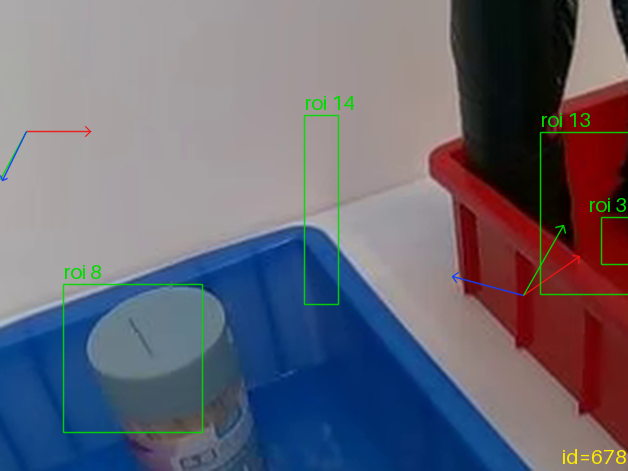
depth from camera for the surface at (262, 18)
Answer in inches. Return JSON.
{"value_in": 17.1}

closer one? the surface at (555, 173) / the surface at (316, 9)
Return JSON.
{"value": "surface at (555, 173)"}

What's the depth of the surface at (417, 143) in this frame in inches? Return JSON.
{"value_in": 19.8}

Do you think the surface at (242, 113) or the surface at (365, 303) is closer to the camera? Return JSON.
{"value": "surface at (365, 303)"}

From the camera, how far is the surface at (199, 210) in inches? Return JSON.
{"value_in": 18.6}

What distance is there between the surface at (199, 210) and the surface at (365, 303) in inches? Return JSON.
{"value_in": 7.4}

